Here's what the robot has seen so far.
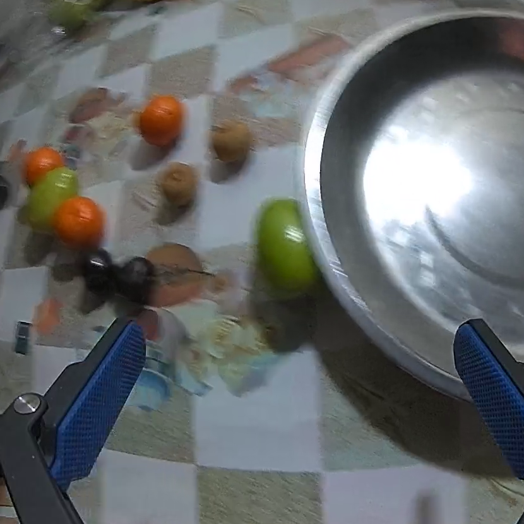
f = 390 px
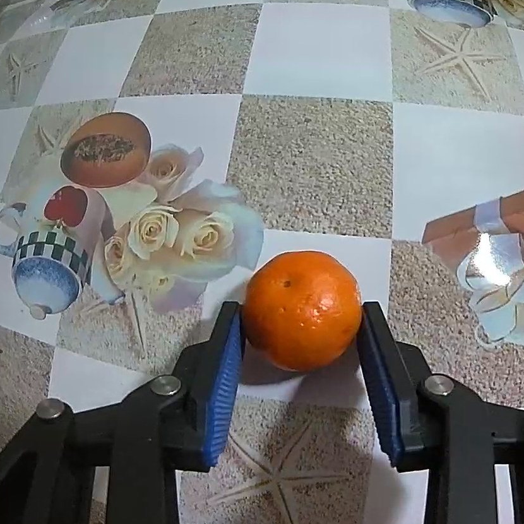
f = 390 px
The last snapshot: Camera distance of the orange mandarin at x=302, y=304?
103 mm.

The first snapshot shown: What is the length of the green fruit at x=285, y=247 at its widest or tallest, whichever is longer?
49 mm.

